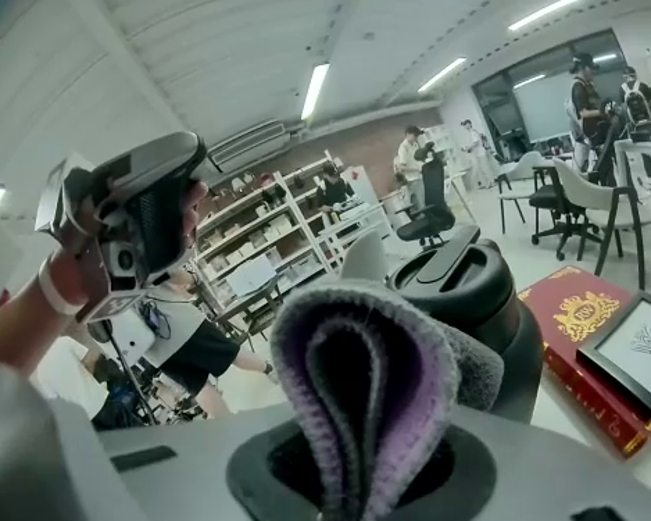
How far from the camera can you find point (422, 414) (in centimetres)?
5.2

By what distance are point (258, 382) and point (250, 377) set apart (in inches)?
9.44

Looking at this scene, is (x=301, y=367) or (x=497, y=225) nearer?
(x=301, y=367)

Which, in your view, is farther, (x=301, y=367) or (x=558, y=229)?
(x=558, y=229)

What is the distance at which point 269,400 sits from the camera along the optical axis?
1514mm

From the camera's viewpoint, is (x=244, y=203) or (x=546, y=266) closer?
(x=546, y=266)

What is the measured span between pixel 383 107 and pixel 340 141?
1323mm

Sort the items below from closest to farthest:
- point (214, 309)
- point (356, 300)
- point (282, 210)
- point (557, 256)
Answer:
1. point (356, 300)
2. point (557, 256)
3. point (214, 309)
4. point (282, 210)

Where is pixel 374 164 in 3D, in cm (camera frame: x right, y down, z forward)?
(101.9, -217.1, 447.0)

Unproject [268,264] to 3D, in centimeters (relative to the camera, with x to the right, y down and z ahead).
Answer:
(-58.9, 3.7, 219.3)

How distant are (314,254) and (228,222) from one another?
1.723 m

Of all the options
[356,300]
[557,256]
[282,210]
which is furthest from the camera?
[282,210]

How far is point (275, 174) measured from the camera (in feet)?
11.968

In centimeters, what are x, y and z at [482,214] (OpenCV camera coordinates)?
(236.6, -78.8, 265.9)

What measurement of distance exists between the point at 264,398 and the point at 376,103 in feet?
18.885

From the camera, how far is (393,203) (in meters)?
4.289

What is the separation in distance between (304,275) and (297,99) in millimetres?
3050

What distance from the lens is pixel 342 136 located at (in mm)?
4334

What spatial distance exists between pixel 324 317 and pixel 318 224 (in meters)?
4.060

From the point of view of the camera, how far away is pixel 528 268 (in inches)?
44.80

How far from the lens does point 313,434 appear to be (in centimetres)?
5.9

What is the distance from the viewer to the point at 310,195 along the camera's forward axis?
3903mm

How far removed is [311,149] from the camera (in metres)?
4.252
